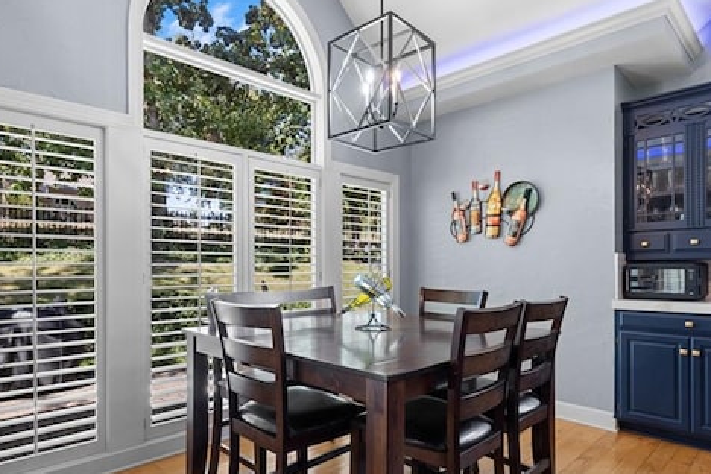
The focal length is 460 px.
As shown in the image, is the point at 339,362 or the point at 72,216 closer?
the point at 339,362

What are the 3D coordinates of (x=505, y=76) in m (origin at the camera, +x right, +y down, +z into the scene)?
(1.20, -1.29, 3.94)

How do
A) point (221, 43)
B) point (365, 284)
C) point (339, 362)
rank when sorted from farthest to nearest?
point (221, 43), point (365, 284), point (339, 362)

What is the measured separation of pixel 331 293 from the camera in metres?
3.07

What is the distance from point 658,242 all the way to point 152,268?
362 cm

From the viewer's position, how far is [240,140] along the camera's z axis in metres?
3.43

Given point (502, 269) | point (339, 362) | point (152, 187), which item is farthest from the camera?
point (502, 269)

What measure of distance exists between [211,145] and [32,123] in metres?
1.08

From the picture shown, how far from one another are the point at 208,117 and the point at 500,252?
2.72 metres

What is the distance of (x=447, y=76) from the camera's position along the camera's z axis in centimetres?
420

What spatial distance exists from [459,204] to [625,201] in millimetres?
1327

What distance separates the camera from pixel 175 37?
3.17 m

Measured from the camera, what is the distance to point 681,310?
3.27 meters

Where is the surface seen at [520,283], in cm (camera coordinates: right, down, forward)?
(142, 41, 413)

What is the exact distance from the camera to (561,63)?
3666 mm

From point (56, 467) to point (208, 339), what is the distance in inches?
49.0

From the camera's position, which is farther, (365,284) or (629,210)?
(629,210)

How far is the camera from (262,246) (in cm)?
347

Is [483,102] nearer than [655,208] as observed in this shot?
No

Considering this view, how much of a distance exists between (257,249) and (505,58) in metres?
2.48

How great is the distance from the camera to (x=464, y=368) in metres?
1.59

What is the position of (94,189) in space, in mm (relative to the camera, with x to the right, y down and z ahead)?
(-1529, -278, 2614)

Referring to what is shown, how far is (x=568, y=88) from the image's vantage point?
3.94m
